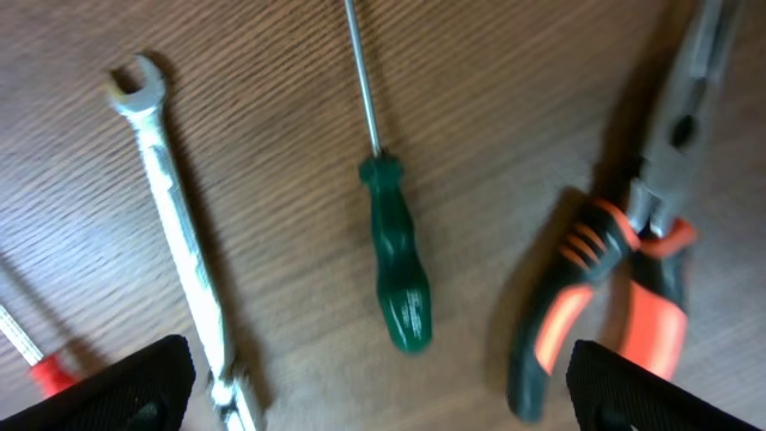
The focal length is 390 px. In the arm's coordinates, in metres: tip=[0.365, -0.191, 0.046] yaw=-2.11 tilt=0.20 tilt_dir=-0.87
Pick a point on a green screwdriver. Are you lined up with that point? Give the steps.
Green screwdriver: at (402, 281)
Spot straight below the gripper: (371, 280)
Error right in the image ~ 0.011 m
Error up in the image ~ 0.002 m
Image right, in the arm's axes = (cos(yaw), sin(yaw)) = (cos(-2.11), sin(-2.11)) = (-0.513, -0.858)
Image up, in the arm's axes = (-sin(yaw), cos(yaw)) = (0.858, -0.513)
Move = error right * image right + error up * image up = 0.011 * (-0.513, -0.858) + 0.002 * (0.858, -0.513) = (-0.004, -0.010) m
New position = tip + move = (0.365, -0.191) + (-0.004, -0.010) = (0.361, -0.201) m
Length of the move = sqrt((-0.004)**2 + (-0.010)**2) = 0.011 m
Lined up (within 0.02 m)? 0.011 < 0.02, so yes
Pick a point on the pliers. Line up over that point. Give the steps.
Pliers: at (637, 232)
Spot straight below the gripper: (371, 280)
Error right in the image ~ 0.096 m
Error up in the image ~ 0.018 m
Image right, in the arm's axes = (cos(yaw), sin(yaw)) = (cos(-2.11), sin(-2.11)) = (-0.513, -0.858)
Image up, in the arm's axes = (-sin(yaw), cos(yaw)) = (0.858, -0.513)
Move = error right * image right + error up * image up = 0.096 * (-0.513, -0.858) + 0.018 * (0.858, -0.513) = (-0.034, -0.092) m
New position = tip + move = (0.365, -0.191) + (-0.034, -0.092) = (0.331, -0.283) m
Length of the move = sqrt((-0.034)**2 + (-0.092)**2) = 0.098 m
Lined up to begin with (within 0.02 m)? 0.098 >= 0.02, so no
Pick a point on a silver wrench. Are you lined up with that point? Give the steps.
Silver wrench: at (139, 105)
Spot straight below the gripper: (371, 280)
Error right in the image ~ -0.078 m
Error up in the image ~ 0.060 m
Image right, in the arm's axes = (cos(yaw), sin(yaw)) = (cos(-2.11), sin(-2.11)) = (-0.513, -0.858)
Image up, in the arm's axes = (-sin(yaw), cos(yaw)) = (0.858, -0.513)
Move = error right * image right + error up * image up = -0.078 * (-0.513, -0.858) + 0.060 * (0.858, -0.513) = (0.091, 0.036) m
New position = tip + move = (0.365, -0.191) + (0.091, 0.036) = (0.456, -0.155) m
Length of the move = sqrt(0.091**2 + 0.036**2) = 0.098 m
Lined up (within 0.02 m)? 0.098 >= 0.02, so no
